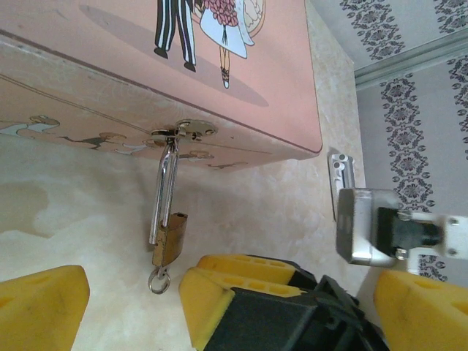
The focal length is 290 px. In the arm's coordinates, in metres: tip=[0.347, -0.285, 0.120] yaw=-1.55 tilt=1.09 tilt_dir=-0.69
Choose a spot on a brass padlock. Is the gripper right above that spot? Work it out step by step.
Brass padlock: pixel (170, 240)
Going straight down, the gripper lands at: (82, 273)
Gap right in the picture: about 0.041 m
Gap up in the picture: about 0.020 m
Picture right, in the arm's axes = (cos(yaw), sin(yaw)) = (cos(-1.55), sin(-1.55)) = (0.021, -1.000)
Picture up, in the arm's axes = (-sin(yaw), cos(yaw)) = (1.000, 0.021)
Move = gap right * picture right + gap up * picture up = 0.041 * (0.021, -1.000) + 0.020 * (1.000, 0.021) = (0.021, -0.041) m
Goal = tip + move = (0.347, -0.285) + (0.021, -0.041) = (0.368, -0.326) m
Distance to move = sqrt(0.021^2 + (-0.041)^2) = 0.046 m
Lined up (within 0.02 m)? 0.046 >= 0.02, so no
